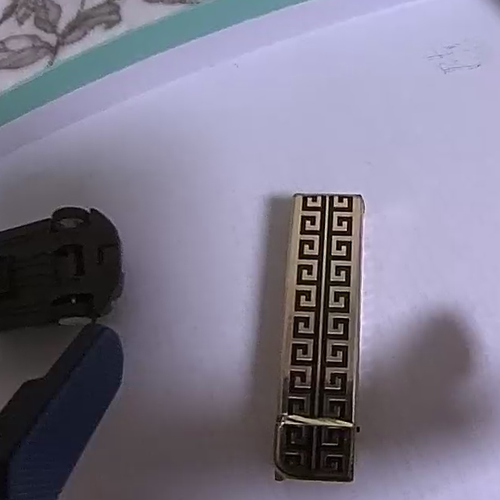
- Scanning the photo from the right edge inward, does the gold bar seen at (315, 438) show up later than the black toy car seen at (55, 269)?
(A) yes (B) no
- B
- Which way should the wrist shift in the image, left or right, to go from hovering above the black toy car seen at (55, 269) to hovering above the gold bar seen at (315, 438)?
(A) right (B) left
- A
